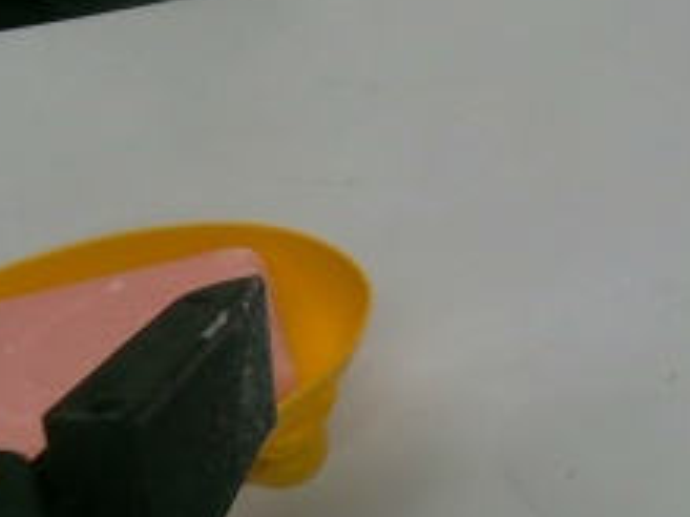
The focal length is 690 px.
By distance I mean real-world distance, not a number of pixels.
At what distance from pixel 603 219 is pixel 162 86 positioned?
22.0 centimetres

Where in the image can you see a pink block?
[124,323]

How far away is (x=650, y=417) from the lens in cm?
21.5

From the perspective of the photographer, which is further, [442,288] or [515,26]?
[515,26]

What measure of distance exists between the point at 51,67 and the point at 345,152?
0.159 metres

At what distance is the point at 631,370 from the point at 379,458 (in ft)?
0.307

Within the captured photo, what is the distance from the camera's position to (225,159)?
315 mm

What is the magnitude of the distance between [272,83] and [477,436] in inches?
8.34

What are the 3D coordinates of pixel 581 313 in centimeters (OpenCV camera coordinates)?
(8.9, 2.1, 24.6)

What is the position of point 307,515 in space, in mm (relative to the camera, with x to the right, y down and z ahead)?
(-11, 76, 205)

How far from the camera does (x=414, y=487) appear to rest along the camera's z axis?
0.681 feet

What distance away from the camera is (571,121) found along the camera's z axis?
322 mm

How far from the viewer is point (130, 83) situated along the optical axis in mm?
356

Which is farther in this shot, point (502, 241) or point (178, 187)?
point (178, 187)

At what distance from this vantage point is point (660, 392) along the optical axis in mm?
221

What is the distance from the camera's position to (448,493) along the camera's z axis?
0.205 meters

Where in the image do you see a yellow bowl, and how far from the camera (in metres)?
[316,301], 0.207 metres

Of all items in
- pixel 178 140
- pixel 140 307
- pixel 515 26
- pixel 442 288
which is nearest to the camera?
pixel 140 307

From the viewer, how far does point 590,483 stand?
0.203 m
